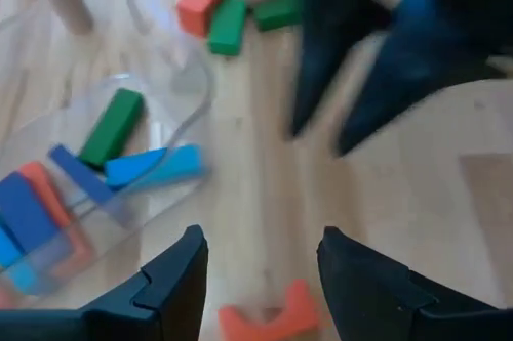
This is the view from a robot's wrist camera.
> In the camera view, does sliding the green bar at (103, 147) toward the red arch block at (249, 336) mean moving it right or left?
right
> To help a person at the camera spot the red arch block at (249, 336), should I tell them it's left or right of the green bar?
right
